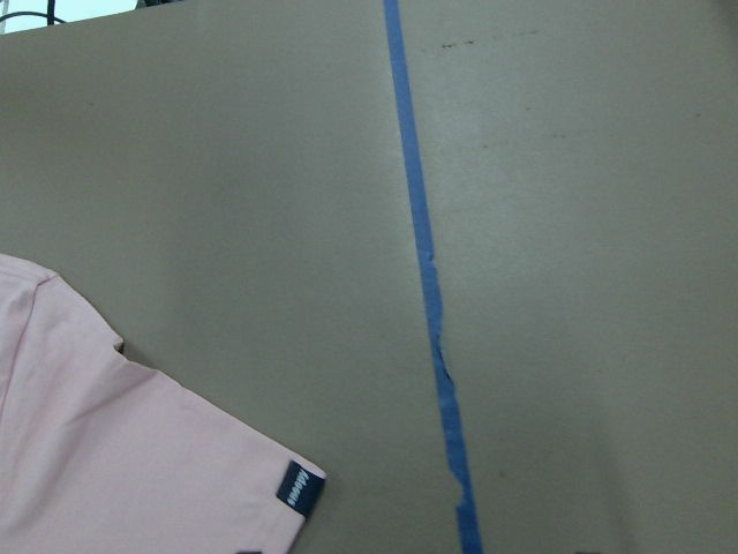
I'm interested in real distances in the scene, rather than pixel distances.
- the point at 597,185 / the point at 397,499 distance: 208 millimeters
- extra depth of the point at 208,24 over the point at 375,173: 52 millimeters
- the point at 534,488 / the point at 525,529 distance: 19 millimeters
- range to the point at 535,291: 294 millimeters
- lens-to-point at 397,499 distance: 268 millimeters
- camera-to-point at 597,185 distance: 311 millimeters
- the point at 534,488 z distance from camera: 263 millimeters
- the point at 525,529 depth from viewpoint: 258 millimeters
